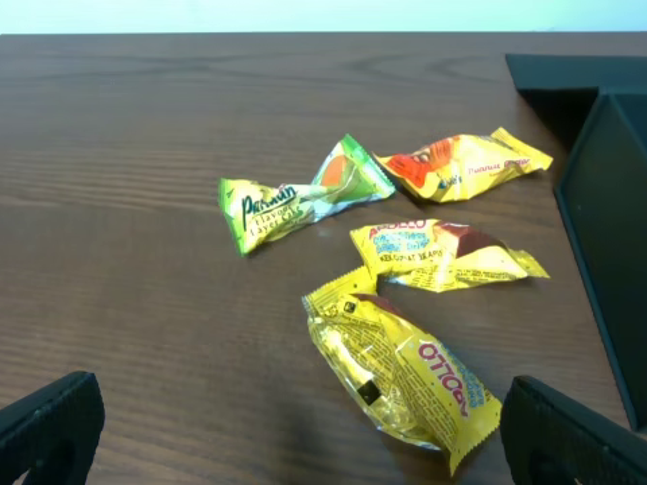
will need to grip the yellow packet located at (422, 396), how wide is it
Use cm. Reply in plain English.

To grasp the yellow packet located at (422, 396), the gripper must open about 5.0cm.

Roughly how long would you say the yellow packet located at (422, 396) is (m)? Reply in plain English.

The longest side of the yellow packet located at (422, 396) is approximately 0.104m.

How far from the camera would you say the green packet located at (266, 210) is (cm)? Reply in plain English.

From the viewpoint of this photo, the green packet located at (266, 210) is 29.3cm away.

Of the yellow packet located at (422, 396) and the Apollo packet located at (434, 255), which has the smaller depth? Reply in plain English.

Comparing the yellow packet located at (422, 396) and the Apollo packet located at (434, 255), the smaller distance from the camera belongs to the yellow packet.

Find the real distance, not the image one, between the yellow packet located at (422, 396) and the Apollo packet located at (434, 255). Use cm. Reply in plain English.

The 3D distance between the yellow packet located at (422, 396) and the Apollo packet located at (434, 255) comes to 9.4cm.

